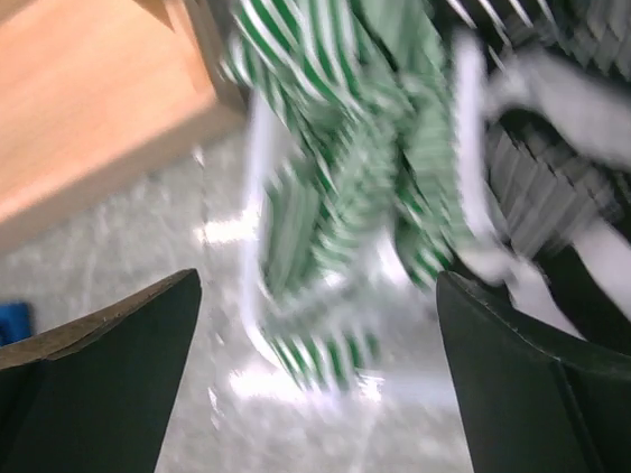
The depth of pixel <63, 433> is 79 mm.
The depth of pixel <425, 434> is 325 mm.
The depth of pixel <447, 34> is 201 mm.
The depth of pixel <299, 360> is 210 mm.
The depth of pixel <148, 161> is 381 mm.
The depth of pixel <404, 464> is 329 mm.
